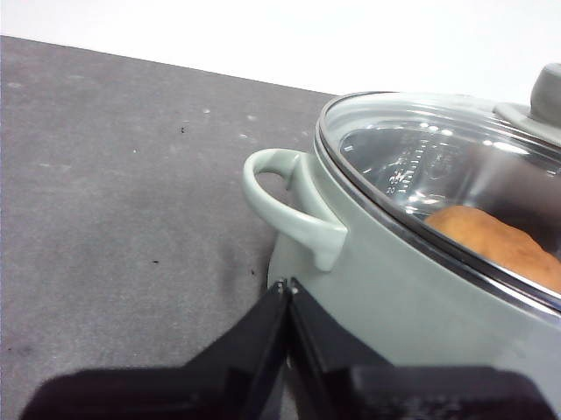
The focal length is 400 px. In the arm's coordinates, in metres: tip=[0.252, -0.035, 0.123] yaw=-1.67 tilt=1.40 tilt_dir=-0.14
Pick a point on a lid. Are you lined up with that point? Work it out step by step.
Lid: pixel (468, 179)
Spot straight below the gripper: below the image
Error right in the image ≈ 0.150 m
Error up in the image ≈ 0.181 m
Image right, in the arm's axes = (cos(yaw), sin(yaw)) = (cos(-1.67), sin(-1.67)) = (-0.099, -0.995)
Image up, in the arm's axes = (-sin(yaw), cos(yaw)) = (0.995, -0.099)
Move = error right * image right + error up * image up = 0.150 * (-0.099, -0.995) + 0.181 * (0.995, -0.099) = (0.165, -0.167) m
New position = tip + move = (0.252, -0.035) + (0.165, -0.167) = (0.417, -0.202) m
Distance to move = sqrt(0.165^2 + (-0.167)^2) = 0.235 m
Lined up (within 0.02 m)? 0.235 >= 0.02, so no
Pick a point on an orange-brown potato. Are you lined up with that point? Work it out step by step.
Orange-brown potato: pixel (501, 242)
Spot straight below the gripper: below the image
Error right in the image ≈ 0.134 m
Error up in the image ≈ 0.093 m
Image right, in the arm's axes = (cos(yaw), sin(yaw)) = (cos(-1.67), sin(-1.67)) = (-0.099, -0.995)
Image up, in the arm's axes = (-sin(yaw), cos(yaw)) = (0.995, -0.099)
Move = error right * image right + error up * image up = 0.134 * (-0.099, -0.995) + 0.093 * (0.995, -0.099) = (0.079, -0.143) m
New position = tip + move = (0.252, -0.035) + (0.079, -0.143) = (0.331, -0.178) m
Distance to move = sqrt(0.079^2 + (-0.143)^2) = 0.163 m
Lined up (within 0.02 m)? 0.163 >= 0.02, so no
